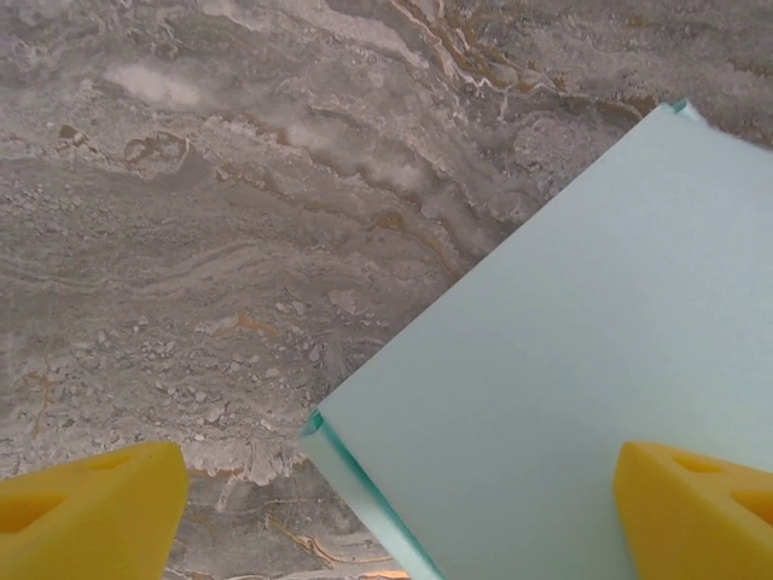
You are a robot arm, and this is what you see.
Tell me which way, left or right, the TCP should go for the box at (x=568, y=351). right
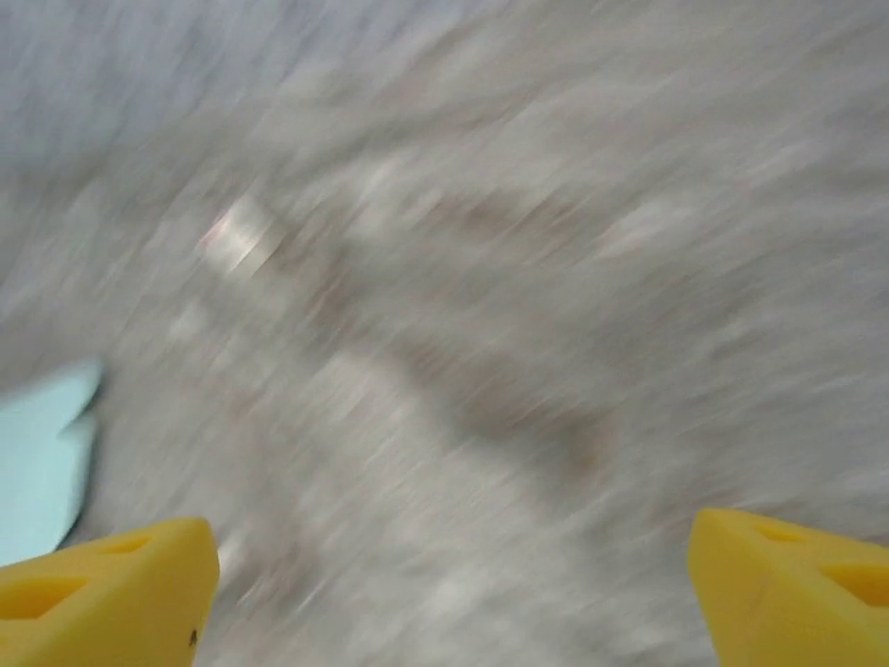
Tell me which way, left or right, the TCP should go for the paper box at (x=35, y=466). left
